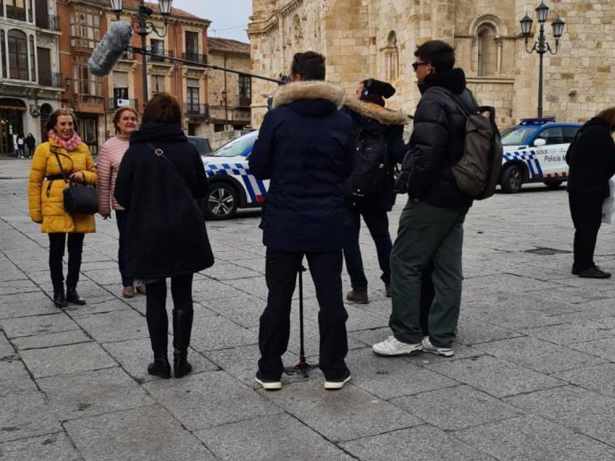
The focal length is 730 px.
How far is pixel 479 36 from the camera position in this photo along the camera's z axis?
89.1 feet

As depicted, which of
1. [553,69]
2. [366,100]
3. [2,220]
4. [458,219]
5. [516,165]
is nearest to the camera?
[458,219]

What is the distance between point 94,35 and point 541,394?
55.1 metres

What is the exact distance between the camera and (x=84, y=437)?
337cm

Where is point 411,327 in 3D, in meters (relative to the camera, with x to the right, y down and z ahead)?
(0.65, 0.61, 4.61)

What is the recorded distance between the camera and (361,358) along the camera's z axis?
4.58 m

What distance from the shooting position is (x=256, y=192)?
12.6 m

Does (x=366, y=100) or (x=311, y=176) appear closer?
(x=311, y=176)

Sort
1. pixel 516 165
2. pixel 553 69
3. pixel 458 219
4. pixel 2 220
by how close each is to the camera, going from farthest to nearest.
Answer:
pixel 553 69, pixel 516 165, pixel 2 220, pixel 458 219

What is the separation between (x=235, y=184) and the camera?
12398 millimetres

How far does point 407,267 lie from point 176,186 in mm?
1537

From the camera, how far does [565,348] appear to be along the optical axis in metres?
4.74

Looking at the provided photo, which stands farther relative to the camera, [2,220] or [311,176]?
[2,220]

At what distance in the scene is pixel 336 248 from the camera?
395cm

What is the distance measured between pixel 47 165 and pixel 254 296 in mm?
2047

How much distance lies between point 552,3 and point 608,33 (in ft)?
8.45

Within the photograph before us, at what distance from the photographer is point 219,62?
66215 millimetres

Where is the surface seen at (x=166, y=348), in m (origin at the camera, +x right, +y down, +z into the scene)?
(-0.82, 0.69, 4.24)

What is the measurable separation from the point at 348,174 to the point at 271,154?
0.47 meters

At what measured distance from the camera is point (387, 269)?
6364mm

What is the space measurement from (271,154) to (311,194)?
31cm

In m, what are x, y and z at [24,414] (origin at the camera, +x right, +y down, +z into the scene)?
(-1.42, 0.92, 3.64)

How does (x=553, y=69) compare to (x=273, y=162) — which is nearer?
(x=273, y=162)
